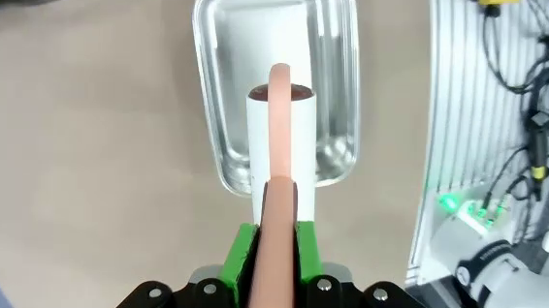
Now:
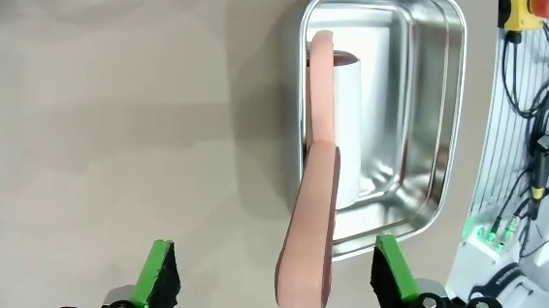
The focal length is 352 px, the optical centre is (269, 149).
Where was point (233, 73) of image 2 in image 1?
[172, 50]
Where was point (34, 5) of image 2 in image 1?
[36, 12]
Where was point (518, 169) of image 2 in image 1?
[514, 146]
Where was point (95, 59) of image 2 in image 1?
[77, 46]
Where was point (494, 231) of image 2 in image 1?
[484, 208]
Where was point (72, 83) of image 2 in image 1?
[63, 63]
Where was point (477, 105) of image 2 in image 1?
[415, 70]
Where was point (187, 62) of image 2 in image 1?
[139, 44]
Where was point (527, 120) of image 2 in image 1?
[520, 96]
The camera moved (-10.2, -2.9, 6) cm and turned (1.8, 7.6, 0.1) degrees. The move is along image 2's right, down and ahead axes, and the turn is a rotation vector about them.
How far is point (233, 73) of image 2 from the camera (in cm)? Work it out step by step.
Same point in image 1: (172, 50)
Lens distortion: too large to triangulate
Depth by eye ≈ 22.7 cm
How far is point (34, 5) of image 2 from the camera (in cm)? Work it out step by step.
Same point in image 1: (36, 12)
Lens distortion: too large to triangulate
Depth by eye ≈ 16.8 cm
